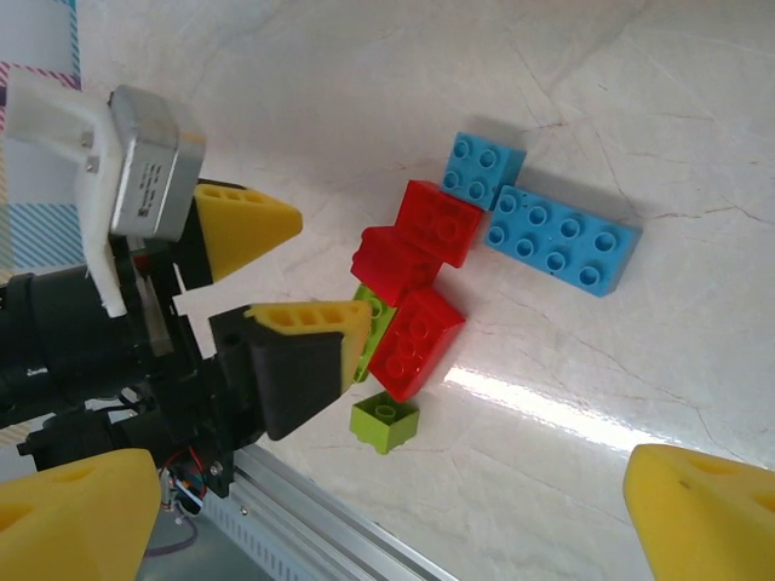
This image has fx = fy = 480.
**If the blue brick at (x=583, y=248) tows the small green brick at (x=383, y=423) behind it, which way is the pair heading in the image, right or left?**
right

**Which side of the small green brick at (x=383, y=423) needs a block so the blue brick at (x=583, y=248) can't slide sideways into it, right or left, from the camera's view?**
right

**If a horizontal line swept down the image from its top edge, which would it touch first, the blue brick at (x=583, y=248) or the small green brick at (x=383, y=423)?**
the blue brick

